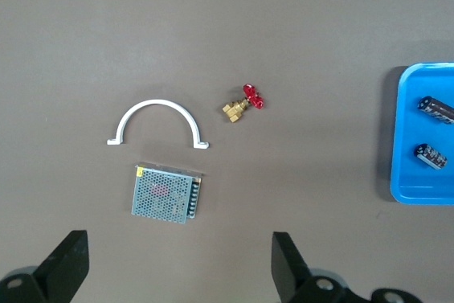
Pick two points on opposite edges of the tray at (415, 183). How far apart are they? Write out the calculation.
Real size: about 26.1 cm
Opposite edges: (422, 63), (422, 203)
Size in the image = 203 - 63 = 140 px
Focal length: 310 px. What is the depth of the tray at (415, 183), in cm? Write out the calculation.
Depth = focal length * real size / size in the image = 310 * 26.1 / 140 = 57.8 cm
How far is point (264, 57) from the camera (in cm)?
59.3
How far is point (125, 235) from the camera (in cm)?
66.5
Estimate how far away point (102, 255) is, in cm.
67.5
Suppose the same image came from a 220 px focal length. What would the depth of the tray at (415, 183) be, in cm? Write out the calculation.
Depth = focal length * real size / size in the image = 220 * 26.1 / 140 = 41.0 cm
